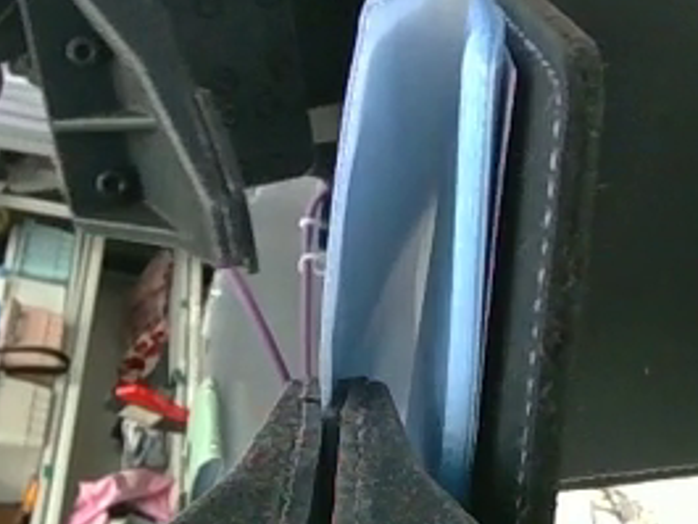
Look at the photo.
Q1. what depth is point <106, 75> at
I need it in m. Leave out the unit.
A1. 0.228

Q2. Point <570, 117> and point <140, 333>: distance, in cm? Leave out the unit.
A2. 319.1

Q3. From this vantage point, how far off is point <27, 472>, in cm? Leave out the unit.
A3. 250.3

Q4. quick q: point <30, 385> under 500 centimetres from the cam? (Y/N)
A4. Y

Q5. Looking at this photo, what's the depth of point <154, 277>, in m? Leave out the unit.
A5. 3.311

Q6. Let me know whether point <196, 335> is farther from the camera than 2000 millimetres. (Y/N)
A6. Y

